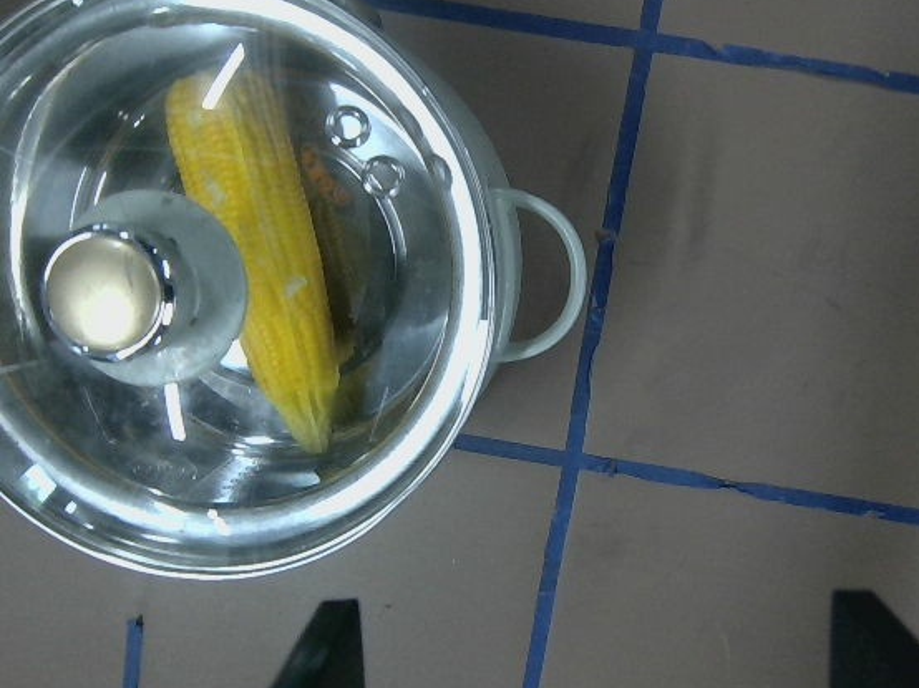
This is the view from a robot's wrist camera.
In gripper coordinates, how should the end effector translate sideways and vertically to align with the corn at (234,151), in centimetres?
14.5 centimetres left; 11.7 centimetres up

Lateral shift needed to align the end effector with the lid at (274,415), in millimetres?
143 millimetres left

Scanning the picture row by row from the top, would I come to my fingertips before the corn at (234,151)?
No

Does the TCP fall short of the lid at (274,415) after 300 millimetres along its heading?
No

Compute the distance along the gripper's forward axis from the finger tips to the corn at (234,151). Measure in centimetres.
About 19.4 centimetres

